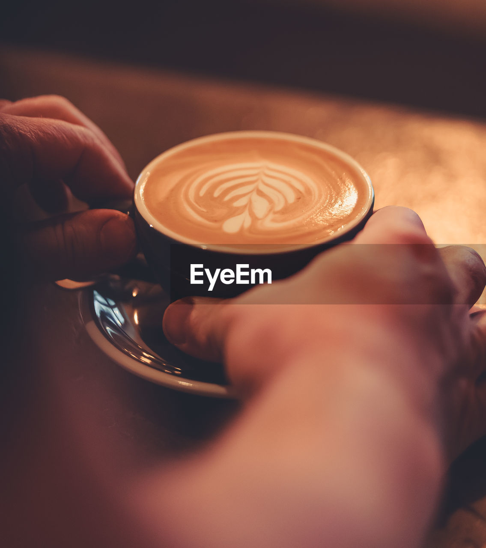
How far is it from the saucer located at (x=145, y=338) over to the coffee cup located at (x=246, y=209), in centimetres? 7 cm
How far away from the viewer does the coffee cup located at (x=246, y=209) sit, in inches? 12 in
